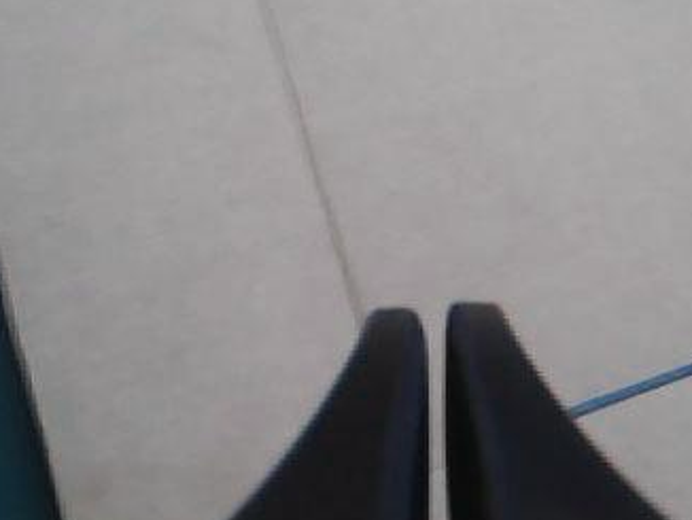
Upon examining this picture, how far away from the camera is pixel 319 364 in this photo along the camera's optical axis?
0.351 metres

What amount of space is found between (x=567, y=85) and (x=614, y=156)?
0.032 metres

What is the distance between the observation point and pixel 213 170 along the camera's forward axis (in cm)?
34.9

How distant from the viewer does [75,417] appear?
33.1 centimetres

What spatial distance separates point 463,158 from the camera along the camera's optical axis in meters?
0.371

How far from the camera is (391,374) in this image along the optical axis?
0.329 feet

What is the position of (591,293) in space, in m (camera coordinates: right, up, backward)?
(0.088, -0.012, -0.377)

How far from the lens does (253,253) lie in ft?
1.147

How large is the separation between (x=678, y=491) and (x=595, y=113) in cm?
13.7

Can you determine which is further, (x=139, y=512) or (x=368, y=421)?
(x=139, y=512)

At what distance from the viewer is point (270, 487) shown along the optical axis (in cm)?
8.5

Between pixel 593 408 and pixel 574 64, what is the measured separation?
0.411 feet

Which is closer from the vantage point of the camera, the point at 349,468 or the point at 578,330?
the point at 349,468

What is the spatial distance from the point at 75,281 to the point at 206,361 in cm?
4.8

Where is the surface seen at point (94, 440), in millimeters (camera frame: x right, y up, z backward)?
(-74, -52, -332)

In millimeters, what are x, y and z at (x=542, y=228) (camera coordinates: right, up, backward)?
(70, 11, -375)

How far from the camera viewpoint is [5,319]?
1.092 ft

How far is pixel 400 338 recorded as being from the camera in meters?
0.108

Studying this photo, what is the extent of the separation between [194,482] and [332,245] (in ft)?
0.277

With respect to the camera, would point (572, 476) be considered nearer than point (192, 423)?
Yes

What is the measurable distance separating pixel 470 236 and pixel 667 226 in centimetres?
7.9
